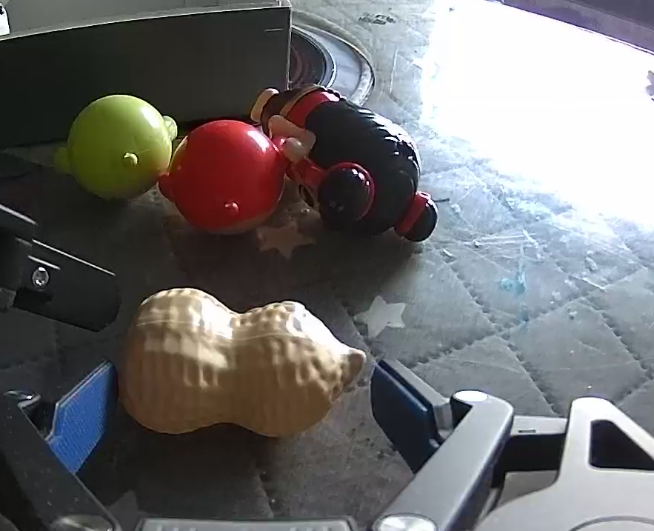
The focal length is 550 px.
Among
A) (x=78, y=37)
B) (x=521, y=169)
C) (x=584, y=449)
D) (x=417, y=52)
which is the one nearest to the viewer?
(x=584, y=449)

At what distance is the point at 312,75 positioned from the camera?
1.239 feet

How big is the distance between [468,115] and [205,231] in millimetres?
207

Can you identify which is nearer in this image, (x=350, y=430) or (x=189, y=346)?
(x=189, y=346)

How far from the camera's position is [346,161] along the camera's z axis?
0.215 m

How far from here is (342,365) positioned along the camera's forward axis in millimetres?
155

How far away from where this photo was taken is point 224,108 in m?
0.317

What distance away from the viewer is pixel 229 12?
10.87 inches

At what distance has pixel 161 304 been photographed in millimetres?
149

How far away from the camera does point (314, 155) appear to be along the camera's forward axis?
22.1 cm

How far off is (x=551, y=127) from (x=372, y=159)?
212 mm

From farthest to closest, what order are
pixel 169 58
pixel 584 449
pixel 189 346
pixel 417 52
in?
pixel 417 52
pixel 169 58
pixel 189 346
pixel 584 449

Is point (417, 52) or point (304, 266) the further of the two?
point (417, 52)

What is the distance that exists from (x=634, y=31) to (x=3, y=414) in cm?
199.3

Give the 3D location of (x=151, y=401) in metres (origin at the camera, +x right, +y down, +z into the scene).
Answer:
(-0.047, 0.038, 0.142)

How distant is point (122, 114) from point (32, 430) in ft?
0.590

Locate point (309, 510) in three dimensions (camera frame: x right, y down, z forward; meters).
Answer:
(-0.003, 0.075, 0.156)

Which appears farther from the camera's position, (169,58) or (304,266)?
(169,58)

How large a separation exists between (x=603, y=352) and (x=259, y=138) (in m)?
0.172

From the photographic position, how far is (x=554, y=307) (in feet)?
0.754

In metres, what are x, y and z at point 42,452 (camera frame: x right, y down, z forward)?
(-0.040, 0.028, 0.068)

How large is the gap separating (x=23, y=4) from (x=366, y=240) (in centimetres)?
35.6

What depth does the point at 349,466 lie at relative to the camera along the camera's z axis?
0.168 metres
